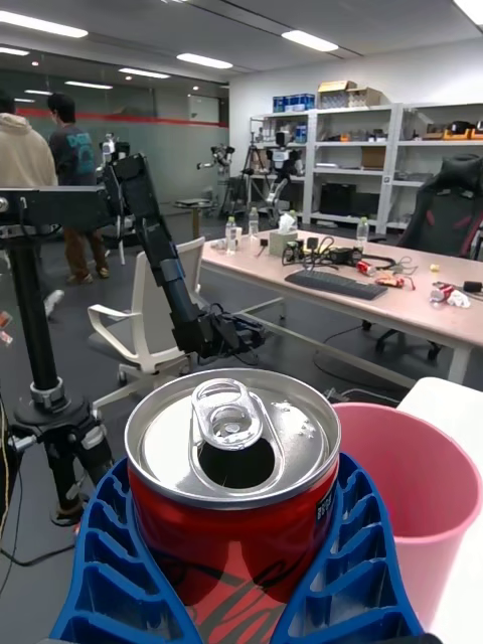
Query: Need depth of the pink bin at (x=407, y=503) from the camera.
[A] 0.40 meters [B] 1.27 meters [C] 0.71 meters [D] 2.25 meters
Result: [A]
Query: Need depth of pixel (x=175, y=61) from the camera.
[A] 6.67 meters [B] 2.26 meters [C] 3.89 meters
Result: [A]
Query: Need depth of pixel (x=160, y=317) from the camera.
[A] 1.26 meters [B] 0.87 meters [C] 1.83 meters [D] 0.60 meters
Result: [C]
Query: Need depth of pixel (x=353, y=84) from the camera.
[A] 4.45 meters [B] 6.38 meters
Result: [B]
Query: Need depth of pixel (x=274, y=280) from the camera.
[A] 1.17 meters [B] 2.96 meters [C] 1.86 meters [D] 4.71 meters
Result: [C]
